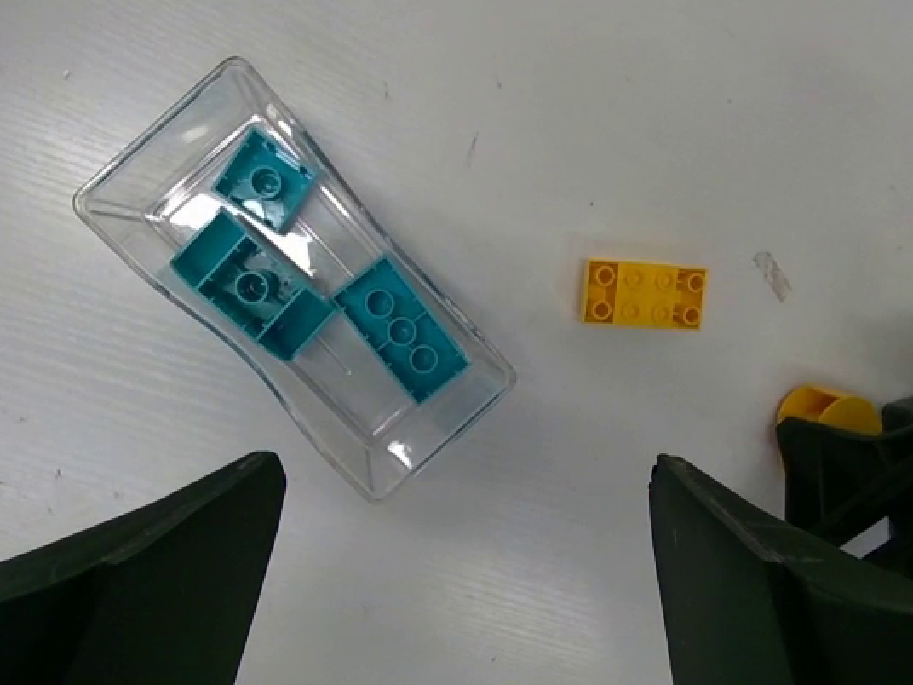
Prompt: What width must the gripper clear to close on the flat yellow studded brick?
1) 3.2 cm
2) 6.9 cm
Response: 1)

Prompt: Range to the flat yellow studded brick?
1) 59.5 cm
2) 32.5 cm
Response: 2)

